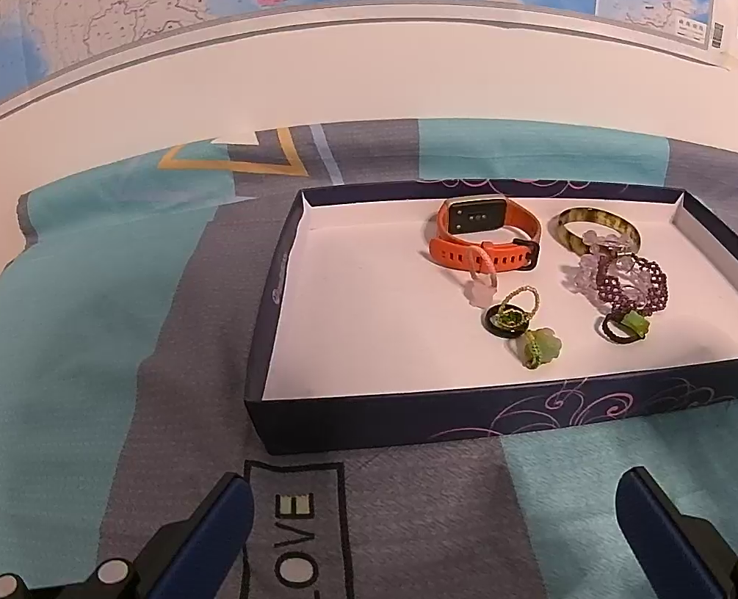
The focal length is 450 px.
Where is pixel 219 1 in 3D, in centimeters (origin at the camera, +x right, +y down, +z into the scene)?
(-13.9, -26.0, 31.6)

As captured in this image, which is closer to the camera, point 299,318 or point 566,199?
point 299,318

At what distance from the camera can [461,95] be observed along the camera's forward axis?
1.215 ft

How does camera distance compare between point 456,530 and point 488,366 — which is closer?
point 456,530

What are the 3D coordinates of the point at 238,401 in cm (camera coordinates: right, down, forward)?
(-5.9, 4.4, 19.2)

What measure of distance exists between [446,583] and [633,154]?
0.412 metres

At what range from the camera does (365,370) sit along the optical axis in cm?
20.1

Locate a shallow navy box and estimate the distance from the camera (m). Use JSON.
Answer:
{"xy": [504, 417], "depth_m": 0.159}

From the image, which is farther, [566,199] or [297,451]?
[566,199]

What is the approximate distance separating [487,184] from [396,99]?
0.454ft

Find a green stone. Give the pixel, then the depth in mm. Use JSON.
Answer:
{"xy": [628, 321], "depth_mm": 202}

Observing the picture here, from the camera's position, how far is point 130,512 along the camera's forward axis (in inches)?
5.88

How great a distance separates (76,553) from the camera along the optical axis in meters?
0.133

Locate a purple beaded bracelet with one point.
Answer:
(634,285)

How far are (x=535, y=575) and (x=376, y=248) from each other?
209 mm

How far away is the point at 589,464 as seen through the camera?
5.99 inches

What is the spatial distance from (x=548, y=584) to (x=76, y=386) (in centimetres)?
24.4

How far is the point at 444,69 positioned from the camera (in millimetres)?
357

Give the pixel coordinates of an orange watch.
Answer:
(483, 233)

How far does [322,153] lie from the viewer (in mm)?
383

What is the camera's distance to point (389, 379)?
0.644 feet

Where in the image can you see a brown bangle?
(595,227)
